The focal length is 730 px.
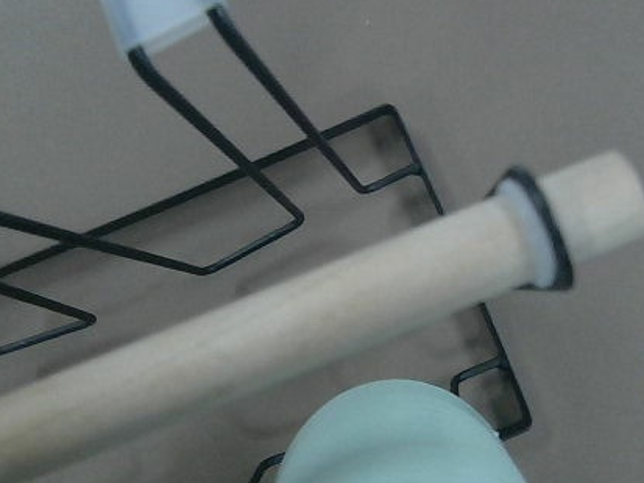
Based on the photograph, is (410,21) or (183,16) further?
(410,21)

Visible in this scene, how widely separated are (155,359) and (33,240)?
0.686ft

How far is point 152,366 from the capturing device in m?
0.11

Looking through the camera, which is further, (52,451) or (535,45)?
(535,45)

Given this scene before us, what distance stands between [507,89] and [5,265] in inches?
8.28

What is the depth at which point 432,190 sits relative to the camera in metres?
0.28

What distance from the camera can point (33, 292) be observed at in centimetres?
29.3

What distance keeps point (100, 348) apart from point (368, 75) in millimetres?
150

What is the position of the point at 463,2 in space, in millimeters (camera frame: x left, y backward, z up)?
(-56, -284, 94)

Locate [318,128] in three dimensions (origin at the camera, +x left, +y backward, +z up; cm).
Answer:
(0.1, -28.8, 4.5)

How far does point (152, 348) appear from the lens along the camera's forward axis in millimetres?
108

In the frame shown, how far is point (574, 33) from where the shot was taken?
0.918 feet

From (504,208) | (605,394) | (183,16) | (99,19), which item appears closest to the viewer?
(504,208)

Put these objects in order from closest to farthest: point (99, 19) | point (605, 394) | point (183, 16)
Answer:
point (183, 16), point (605, 394), point (99, 19)

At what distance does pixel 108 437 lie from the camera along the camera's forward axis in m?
0.11

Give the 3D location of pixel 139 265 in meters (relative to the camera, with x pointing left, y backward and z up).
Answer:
(0.072, -0.290, -0.010)

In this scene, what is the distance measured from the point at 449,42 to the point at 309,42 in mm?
55

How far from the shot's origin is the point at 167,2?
5.23 inches

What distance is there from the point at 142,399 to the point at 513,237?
0.193 ft

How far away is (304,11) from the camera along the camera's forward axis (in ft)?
0.95

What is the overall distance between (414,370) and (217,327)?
18.1 cm

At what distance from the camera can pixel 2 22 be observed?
30.1cm

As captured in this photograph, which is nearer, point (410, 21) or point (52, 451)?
point (52, 451)
